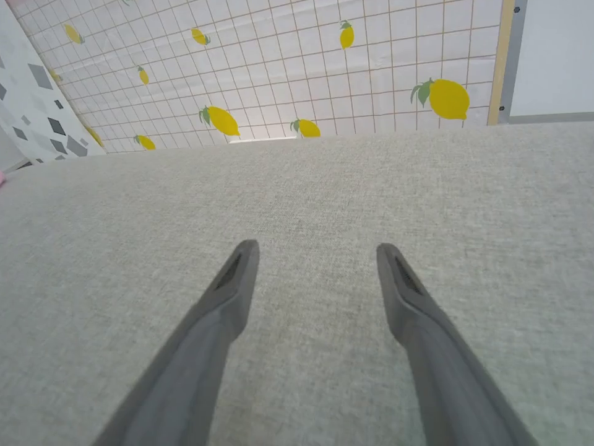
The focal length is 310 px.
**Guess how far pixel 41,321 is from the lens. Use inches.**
Roughly 6.1 inches

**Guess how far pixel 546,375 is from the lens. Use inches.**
Roughly 3.3 inches

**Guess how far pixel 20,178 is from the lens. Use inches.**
Roughly 15.4 inches

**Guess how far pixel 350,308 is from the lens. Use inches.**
Roughly 4.6 inches

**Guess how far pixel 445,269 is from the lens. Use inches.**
Roughly 4.8 inches

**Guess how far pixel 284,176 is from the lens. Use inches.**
Roughly 8.5 inches

